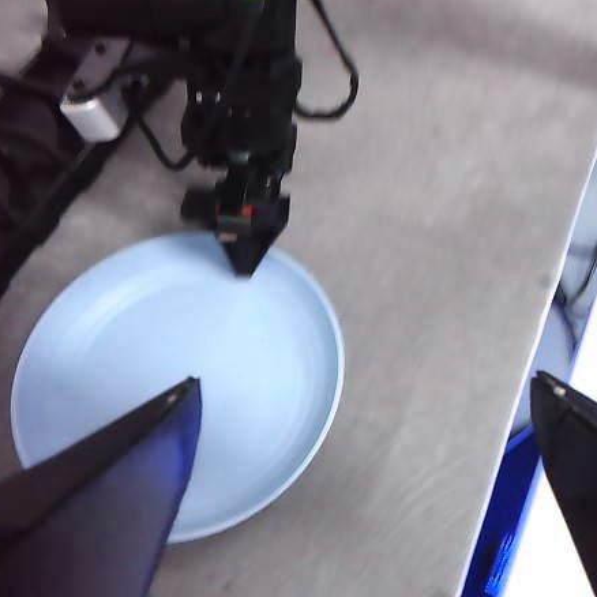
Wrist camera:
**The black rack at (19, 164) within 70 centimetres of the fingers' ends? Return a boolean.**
True

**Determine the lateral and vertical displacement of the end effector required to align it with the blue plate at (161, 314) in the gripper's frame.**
Left 14.0 centimetres; down 10.4 centimetres

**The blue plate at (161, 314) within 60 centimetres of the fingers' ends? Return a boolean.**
True

